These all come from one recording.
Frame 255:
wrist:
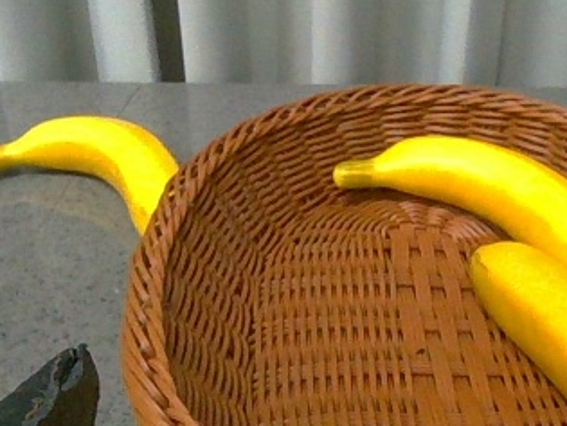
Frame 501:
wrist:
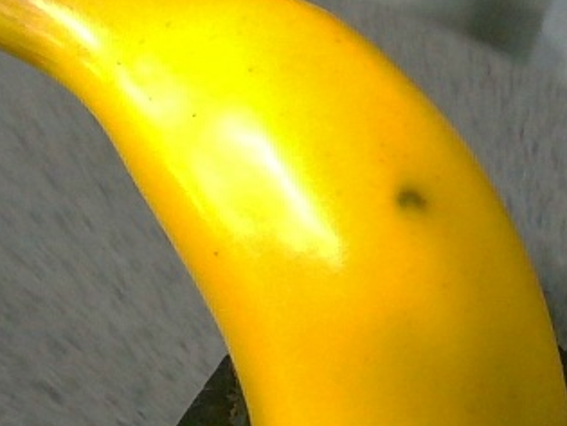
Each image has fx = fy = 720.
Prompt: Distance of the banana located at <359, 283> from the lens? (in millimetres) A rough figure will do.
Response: The banana located at <359, 283> sits about 68 millimetres away.

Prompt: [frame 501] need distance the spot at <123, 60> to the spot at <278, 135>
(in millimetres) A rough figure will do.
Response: My estimate is 22 millimetres.

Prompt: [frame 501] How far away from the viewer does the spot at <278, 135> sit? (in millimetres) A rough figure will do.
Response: 73 millimetres from the camera.

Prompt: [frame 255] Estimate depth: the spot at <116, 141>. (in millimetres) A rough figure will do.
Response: The camera is 455 millimetres from the spot at <116, 141>.

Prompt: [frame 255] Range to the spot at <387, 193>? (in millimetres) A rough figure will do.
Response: Roughly 422 millimetres.

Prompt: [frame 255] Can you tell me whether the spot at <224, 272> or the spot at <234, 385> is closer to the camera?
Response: The spot at <234, 385> is closest.

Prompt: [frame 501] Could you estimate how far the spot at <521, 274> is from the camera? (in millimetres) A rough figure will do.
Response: The depth is 75 millimetres.

